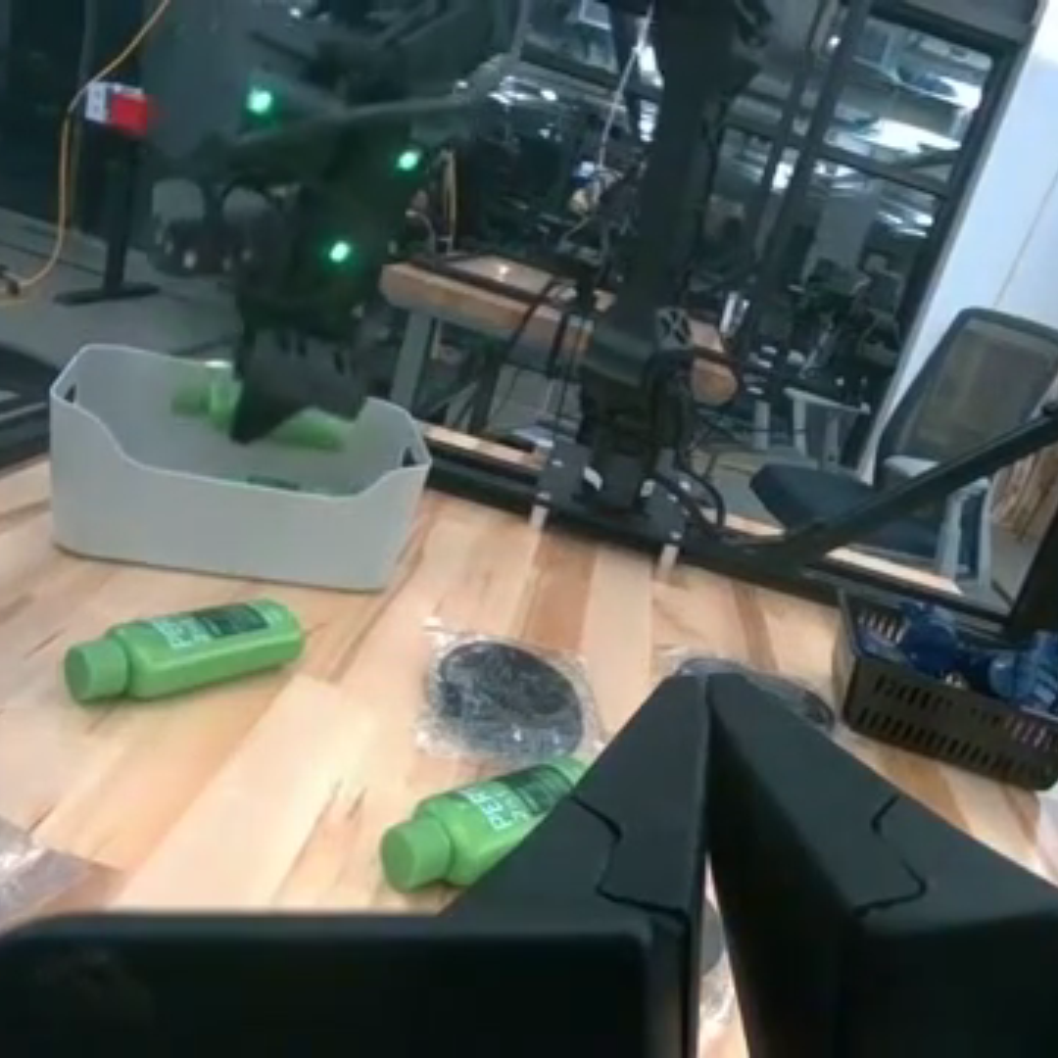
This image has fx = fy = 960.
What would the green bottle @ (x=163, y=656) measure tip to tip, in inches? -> 4.0
